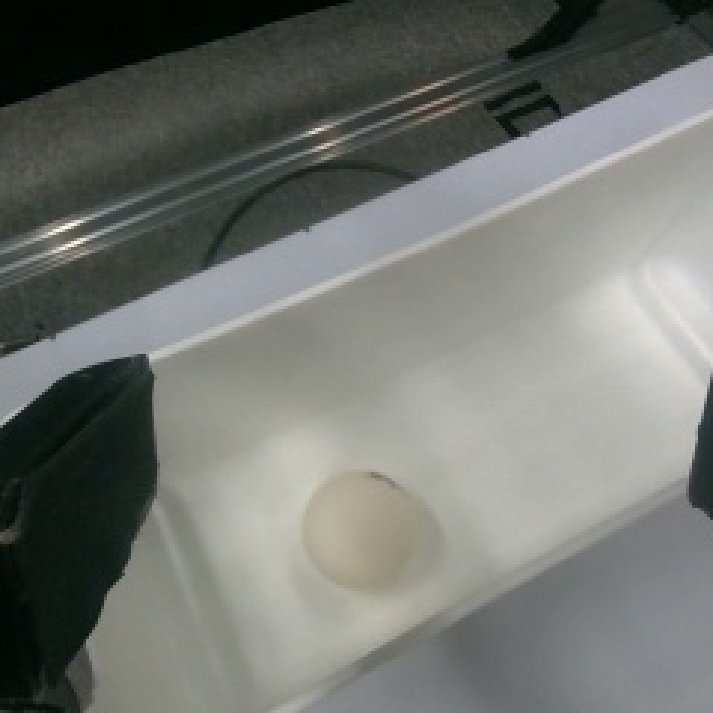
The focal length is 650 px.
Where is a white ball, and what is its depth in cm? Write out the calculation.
Location: (366, 527)
Endpoints: (308, 503), (415, 556)
Apparent size = √((415 − 308)² + (556 − 503)²) = 119 px
True size ≈ 4.5 cm
Distance = focal length × true size / apparent size = 650 × 4.5 / 119 = 24.6 cm
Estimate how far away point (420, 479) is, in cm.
25.4
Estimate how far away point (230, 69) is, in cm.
127.8
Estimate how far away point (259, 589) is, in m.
0.240
